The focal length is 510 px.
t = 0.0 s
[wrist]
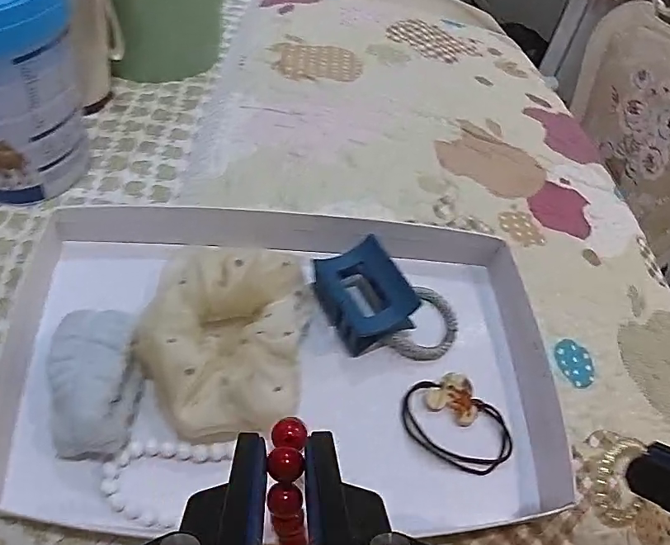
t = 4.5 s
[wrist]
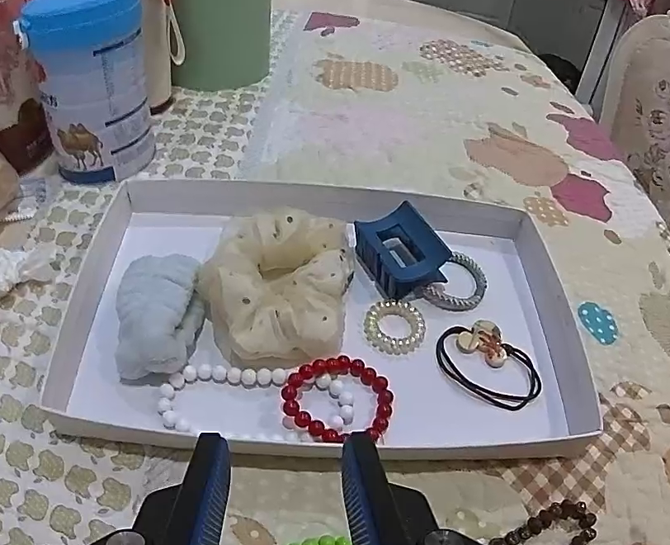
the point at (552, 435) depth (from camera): 30cm
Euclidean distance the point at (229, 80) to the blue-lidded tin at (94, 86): 22cm
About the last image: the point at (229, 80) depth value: 55cm
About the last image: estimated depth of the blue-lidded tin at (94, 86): 36cm
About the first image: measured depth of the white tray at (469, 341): 35cm
